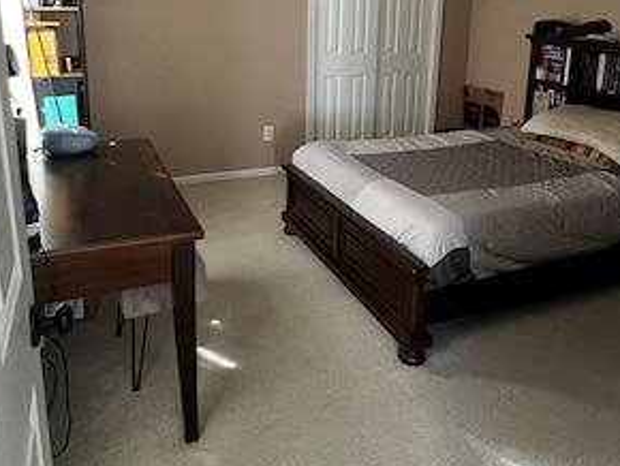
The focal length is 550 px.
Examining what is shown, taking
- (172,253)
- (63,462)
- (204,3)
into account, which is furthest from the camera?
(204,3)

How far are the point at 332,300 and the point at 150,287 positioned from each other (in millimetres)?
1186

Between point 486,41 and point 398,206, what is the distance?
9.84ft

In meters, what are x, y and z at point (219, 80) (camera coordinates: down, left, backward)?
(-1.22, 0.70, -4.19)

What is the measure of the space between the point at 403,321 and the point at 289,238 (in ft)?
4.07

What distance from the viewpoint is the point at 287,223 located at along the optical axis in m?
3.52

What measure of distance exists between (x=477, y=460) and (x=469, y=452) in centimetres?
4

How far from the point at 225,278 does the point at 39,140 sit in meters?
1.13

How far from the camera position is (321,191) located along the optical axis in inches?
118

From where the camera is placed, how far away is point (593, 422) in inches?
81.7

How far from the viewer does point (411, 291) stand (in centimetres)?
232

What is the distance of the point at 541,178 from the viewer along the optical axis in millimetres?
2768

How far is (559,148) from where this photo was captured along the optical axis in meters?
3.22

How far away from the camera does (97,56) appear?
12.4 feet

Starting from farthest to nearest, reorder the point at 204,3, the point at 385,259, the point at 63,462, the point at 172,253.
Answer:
the point at 204,3 → the point at 385,259 → the point at 63,462 → the point at 172,253

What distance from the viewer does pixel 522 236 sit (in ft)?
7.90

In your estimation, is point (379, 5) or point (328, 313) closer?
point (328, 313)

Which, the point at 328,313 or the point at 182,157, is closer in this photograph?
the point at 328,313

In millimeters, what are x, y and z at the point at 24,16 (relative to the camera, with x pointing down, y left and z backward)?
(-1088, 1402, -2655)

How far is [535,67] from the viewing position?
3917 millimetres

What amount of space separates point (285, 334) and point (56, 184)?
1.15 meters

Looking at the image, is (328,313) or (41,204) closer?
(41,204)

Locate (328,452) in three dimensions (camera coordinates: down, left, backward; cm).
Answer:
(69, -7, -197)
